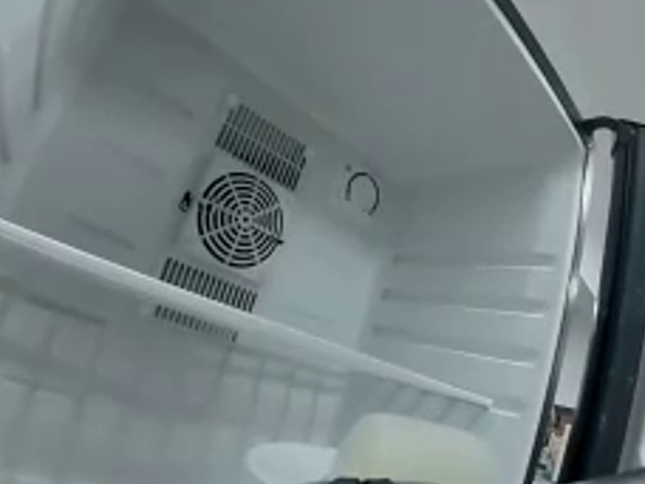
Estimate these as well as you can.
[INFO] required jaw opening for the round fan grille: 0.08 m
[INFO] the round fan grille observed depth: 0.36 m
